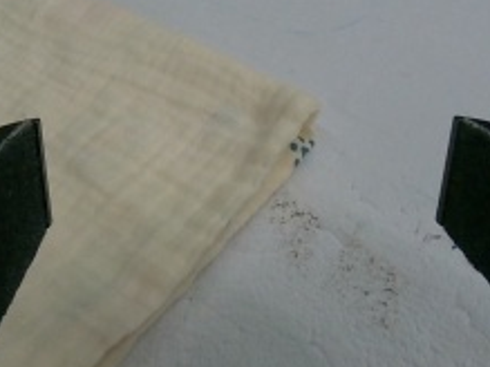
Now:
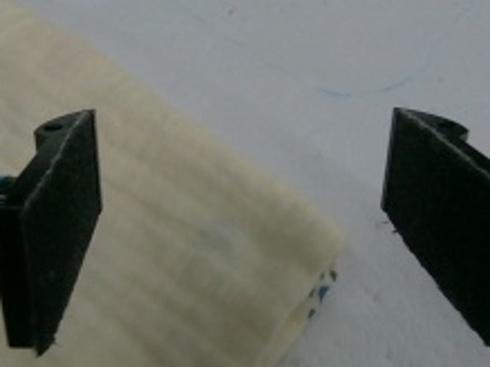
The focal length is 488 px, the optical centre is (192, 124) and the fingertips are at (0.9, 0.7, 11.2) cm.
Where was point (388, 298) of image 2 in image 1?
[350, 152]
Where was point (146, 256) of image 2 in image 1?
[173, 132]
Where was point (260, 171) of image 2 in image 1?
[252, 74]
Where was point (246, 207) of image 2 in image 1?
[245, 95]
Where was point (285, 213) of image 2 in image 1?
[273, 94]
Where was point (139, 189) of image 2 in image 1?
[164, 91]
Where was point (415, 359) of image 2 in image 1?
[372, 187]
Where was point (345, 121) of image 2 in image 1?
[312, 49]
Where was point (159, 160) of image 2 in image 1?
[179, 70]
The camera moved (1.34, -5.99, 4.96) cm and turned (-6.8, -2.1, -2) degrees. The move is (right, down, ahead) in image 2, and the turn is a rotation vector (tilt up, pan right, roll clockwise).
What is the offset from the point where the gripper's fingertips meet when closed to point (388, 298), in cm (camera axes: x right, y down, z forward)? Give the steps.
In image 1: (350, 152)
Lens distortion: small
Corrected for the turn = (350, 152) rotated by (6.8, 2.1, 2) degrees = (370, 100)
Disparity in y = 100 - 298 = -198 px
Pixels from centre = 100 - 124 = -24 px
Depth = (focal length * move down - pixels from centre * move ahead) / disparity = (488 * (-5.99) - (-24) * 4.96) / (-198) = (-2923.12 - (-119.04)) / (-198) = -2804.08 / (-198) = 14.2 cm
Right of the camera = (x - centre x) * depth / focal length = (388 - 192) * 14.2 / 488 = 5.7 cm
Down from the camera = (y - centre y) * depth / focal length = (298 - 124) * 14.2 / 488 = 5.1 cm
From the fingertips = (right, down, depth) - fingertips = (5.7, 5.1, 14.2) - (0.9, 0.7, 11.2) = (4.8, 4.4, 3.0) cm
Between the fingers? no
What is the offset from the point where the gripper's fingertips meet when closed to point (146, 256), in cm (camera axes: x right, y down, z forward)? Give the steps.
In image 1: (173, 132)
Lens distortion: small
Corrected for the turn = (173, 132) rotated by (6.8, 2.1, 2) degrees = (192, 74)
Disparity in y = 74 - 256 = -182 px
Pixels from centre = 74 - 124 = -50 px
Depth = (focal length * move down - pixels from centre * move ahead) / disparity = (488 * (-5.99) - (-50) * 4.96) / (-182) = (-2923.12 - (-248)) / (-182) = -2675.12 / (-182) = 14.7 cm
Right of the camera = (x - centre x) * depth / focal length = (146 - 192) * 14.7 / 488 = -1.4 cm
Down from the camera = (y - centre y) * depth / focal length = (256 - 124) * 14.7 / 488 = 4.0 cm
From the fingertips = (right, down, depth) - fingertips = (-1.4, 4.0, 14.7) - (0.9, 0.7, 11.2) = (-2.3, 3.3, 3.5) cm
Between the fingers? no
